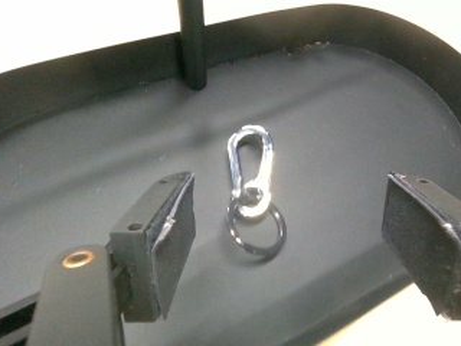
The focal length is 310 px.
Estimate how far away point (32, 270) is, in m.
0.129
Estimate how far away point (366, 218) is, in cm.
16.1
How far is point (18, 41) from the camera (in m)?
0.184
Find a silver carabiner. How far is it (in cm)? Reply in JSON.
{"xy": [251, 195], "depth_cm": 15.4}
